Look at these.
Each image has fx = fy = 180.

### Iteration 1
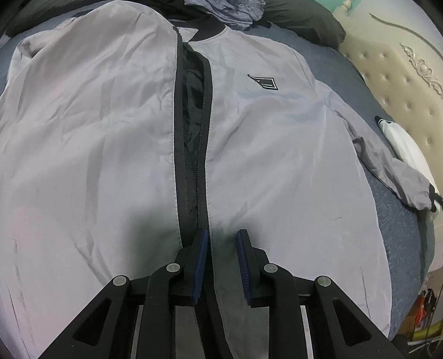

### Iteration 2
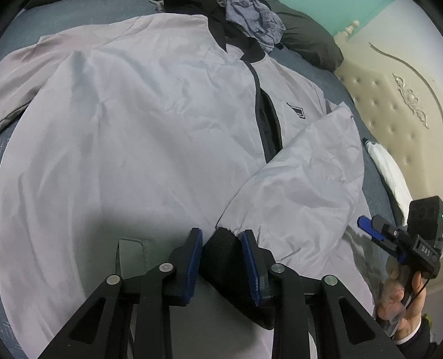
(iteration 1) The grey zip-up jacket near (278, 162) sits 16.5 cm from the camera.
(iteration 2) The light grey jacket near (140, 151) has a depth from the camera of 12.1 cm.
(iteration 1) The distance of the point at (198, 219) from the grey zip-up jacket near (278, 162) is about 9.4 cm.
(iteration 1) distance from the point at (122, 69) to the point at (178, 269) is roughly 18.2 cm
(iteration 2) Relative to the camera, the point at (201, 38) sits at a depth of 25.0 cm.
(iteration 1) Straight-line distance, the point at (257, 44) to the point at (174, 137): 27.3 cm.
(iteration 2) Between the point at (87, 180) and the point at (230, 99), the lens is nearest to the point at (87, 180).
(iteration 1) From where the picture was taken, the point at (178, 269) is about 7.6 cm away.
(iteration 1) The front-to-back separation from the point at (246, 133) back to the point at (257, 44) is 9.3 cm.
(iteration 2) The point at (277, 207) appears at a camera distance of 15.1 cm.
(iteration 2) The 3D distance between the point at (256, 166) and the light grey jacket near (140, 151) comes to 10.9 cm.
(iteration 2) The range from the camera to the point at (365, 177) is 42.7 cm.
